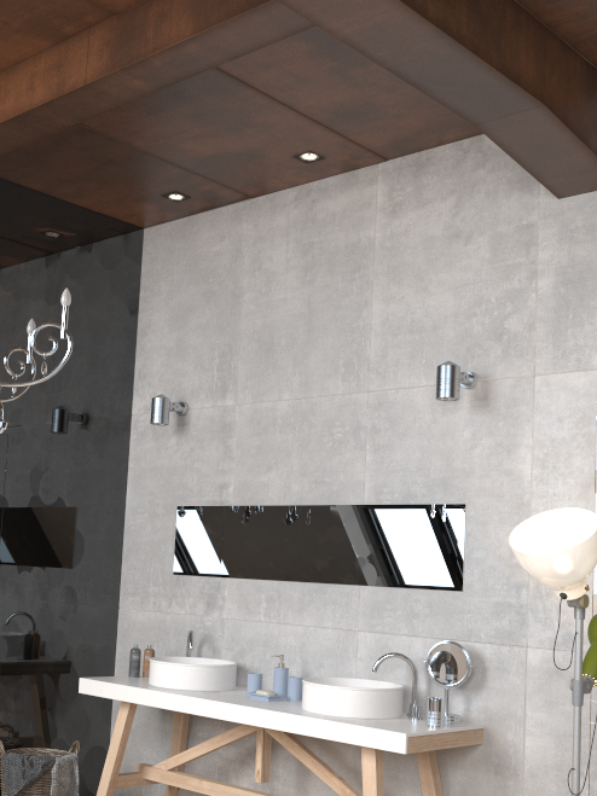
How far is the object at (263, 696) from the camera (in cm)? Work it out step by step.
Opposite edges: (246, 693), (285, 699)
Real size ≈ 18.3 cm
Size in pixels = √((285 - 246)² + (699 - 693)²) = 39 px
Focal length ≈ 1070 px
Distance from the camera = focal length × real size / size in pixels = 1070 × 18.3 / 39 = 502.1 cm
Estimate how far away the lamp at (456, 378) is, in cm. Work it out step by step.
Opposite edges: (436, 381), (476, 381)
Real size ≈ 17.3 cm
Size in pixels = 476 - 436 = 40 px
Distance from the camera = focal length × real size / size in pixels = 1070 × 17.3 / 40 = 462.8 cm
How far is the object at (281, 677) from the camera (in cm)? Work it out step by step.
Opposite edges: (281, 654), (280, 697)
Real size ≈ 20.4 cm
Size in pixels = √((281 - 280)² + (697 - 654)²) = 43 px
Distance from the camera = focal length × real size / size in pixels = 1070 × 20.4 / 43 = 507.6 cm
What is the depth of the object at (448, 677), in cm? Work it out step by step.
Opposite edges: (431, 647), (456, 723)
Real size ≈ 33.6 cm
Size in pixels = √((456 - 431)² + (723 - 647)²) = 80 px
Distance from the camera = focal length × real size / size in pixels = 1070 × 33.6 / 80 = 449.4 cm
